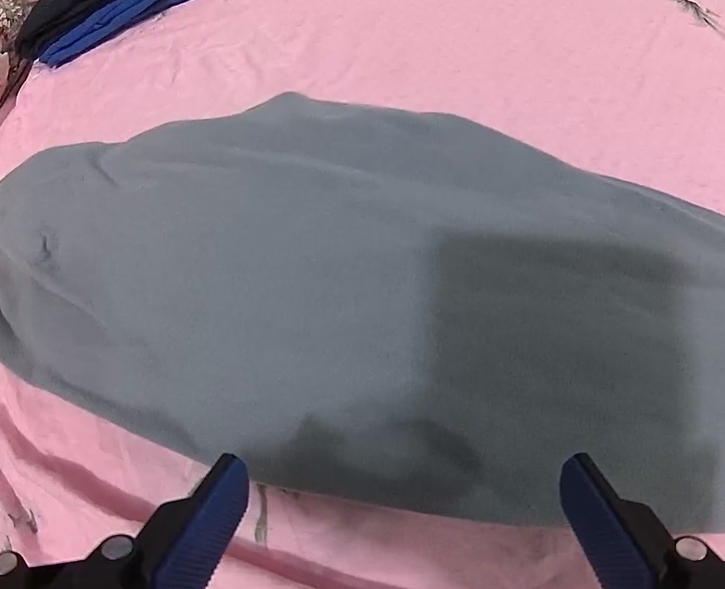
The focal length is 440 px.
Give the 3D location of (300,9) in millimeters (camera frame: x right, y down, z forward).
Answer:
(-49, -206, 270)

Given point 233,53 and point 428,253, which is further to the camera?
point 233,53

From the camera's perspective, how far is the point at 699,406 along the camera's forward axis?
0.422 ft

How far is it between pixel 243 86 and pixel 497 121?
15.3cm

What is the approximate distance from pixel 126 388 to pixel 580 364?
191 mm

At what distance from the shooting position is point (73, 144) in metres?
0.255

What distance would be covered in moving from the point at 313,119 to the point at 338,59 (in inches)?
2.32

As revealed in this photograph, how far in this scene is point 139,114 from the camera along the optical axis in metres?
0.262

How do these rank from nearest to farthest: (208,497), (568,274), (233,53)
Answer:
(208,497) < (568,274) < (233,53)

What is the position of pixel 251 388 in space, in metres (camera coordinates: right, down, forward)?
(-0.044, 0.036, 0.166)

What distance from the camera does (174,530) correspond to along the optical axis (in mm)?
73

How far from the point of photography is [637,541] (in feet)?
0.202

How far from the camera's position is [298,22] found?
0.262m

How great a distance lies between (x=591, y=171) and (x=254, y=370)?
171 millimetres

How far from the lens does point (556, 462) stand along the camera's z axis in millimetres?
133

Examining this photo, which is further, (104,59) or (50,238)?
(104,59)

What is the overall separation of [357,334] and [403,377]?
2.4cm

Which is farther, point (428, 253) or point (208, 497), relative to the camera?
point (428, 253)

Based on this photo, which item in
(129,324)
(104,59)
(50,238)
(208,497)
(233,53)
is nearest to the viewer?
(208,497)

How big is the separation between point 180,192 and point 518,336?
0.177m

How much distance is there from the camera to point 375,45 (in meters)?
0.238

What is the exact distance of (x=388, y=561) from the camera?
5.15 inches

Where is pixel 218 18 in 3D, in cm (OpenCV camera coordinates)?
(-11.7, -22.0, 28.8)
